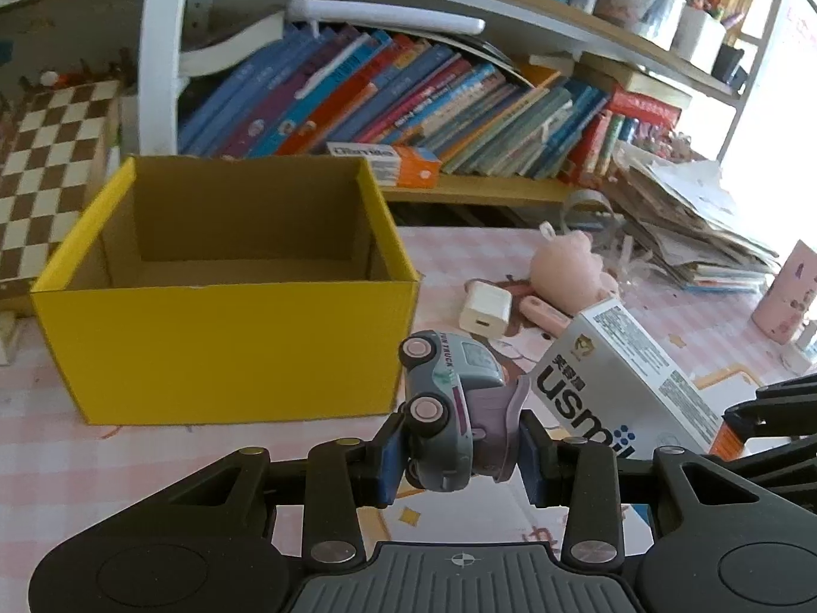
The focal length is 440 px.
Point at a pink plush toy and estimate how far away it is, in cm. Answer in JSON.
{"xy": [567, 275], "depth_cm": 46.3}
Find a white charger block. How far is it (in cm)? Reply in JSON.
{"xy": [485, 315], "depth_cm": 41.4}
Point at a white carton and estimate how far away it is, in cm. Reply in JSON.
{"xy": [610, 385], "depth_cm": 19.5}
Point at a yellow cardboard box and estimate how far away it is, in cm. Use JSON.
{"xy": [207, 291], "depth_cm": 20.7}
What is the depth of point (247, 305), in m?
0.22
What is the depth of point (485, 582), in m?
0.05
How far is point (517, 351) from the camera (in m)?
0.42
